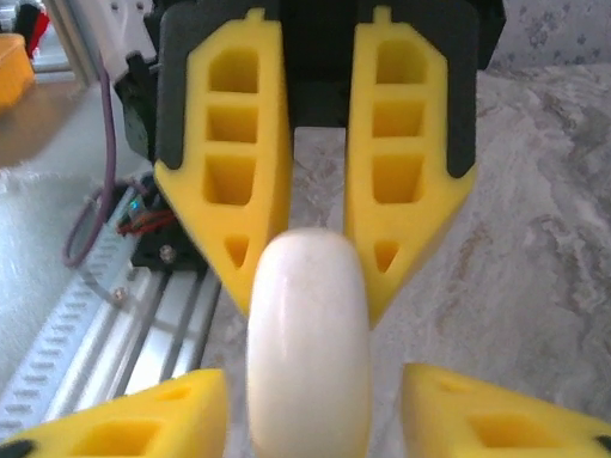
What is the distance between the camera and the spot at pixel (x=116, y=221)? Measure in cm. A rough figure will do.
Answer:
Roughly 46 centimetres.
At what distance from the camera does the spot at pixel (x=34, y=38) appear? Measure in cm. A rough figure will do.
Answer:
78 centimetres, roughly.
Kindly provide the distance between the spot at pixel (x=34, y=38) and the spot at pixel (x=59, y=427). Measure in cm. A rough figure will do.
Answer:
I'd say 89 centimetres.
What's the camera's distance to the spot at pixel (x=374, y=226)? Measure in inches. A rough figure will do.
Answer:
Depth: 4 inches.
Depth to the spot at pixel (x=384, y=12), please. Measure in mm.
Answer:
Depth: 102 millimetres.
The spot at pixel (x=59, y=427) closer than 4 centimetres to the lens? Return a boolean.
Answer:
false
